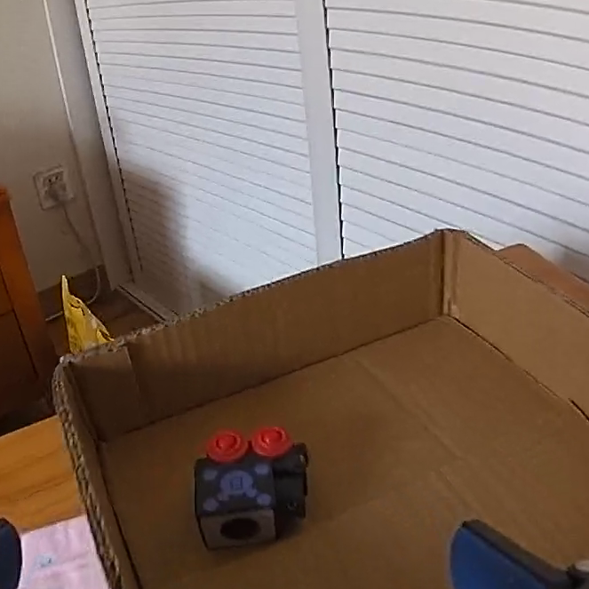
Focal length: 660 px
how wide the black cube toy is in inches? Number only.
1.9
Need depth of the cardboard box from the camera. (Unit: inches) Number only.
14.3
